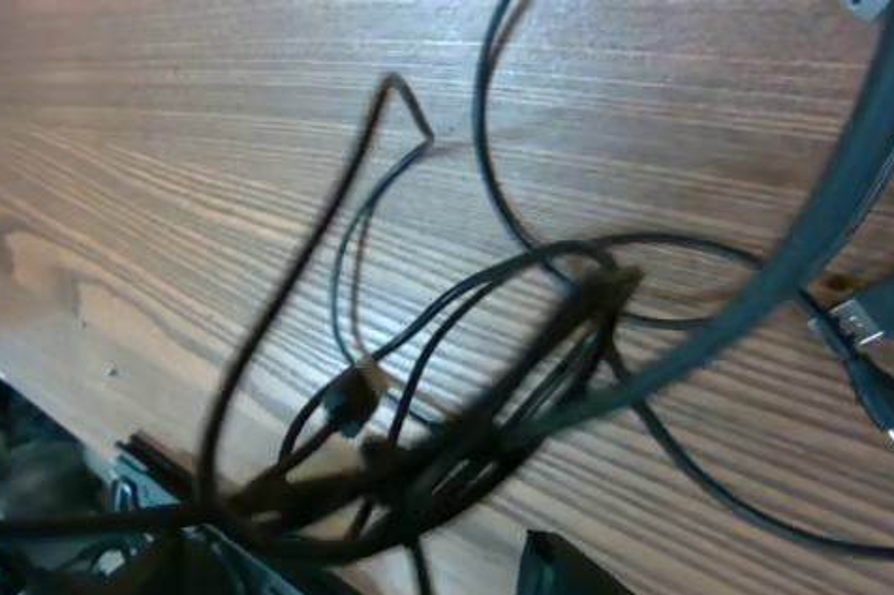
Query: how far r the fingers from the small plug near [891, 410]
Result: approx 16.6cm
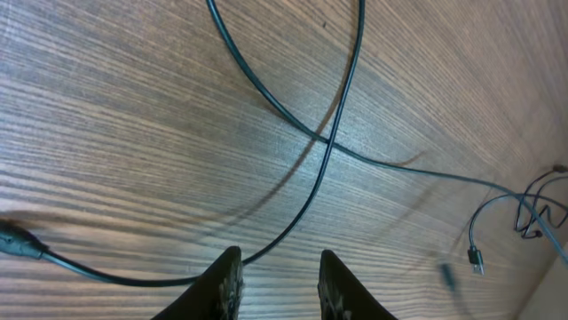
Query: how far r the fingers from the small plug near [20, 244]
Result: approx 12.1cm
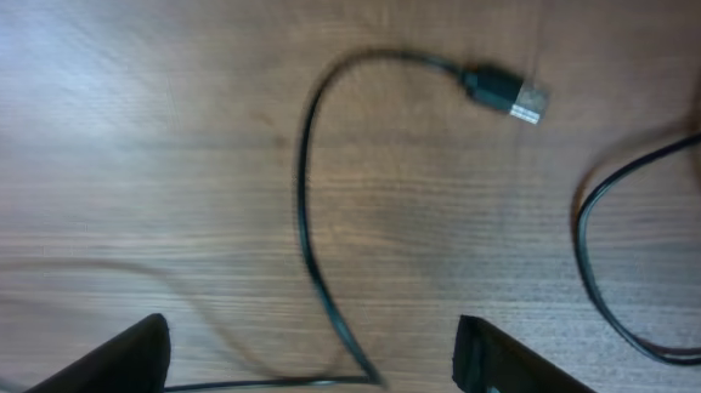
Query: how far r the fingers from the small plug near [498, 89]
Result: approx 12.1cm
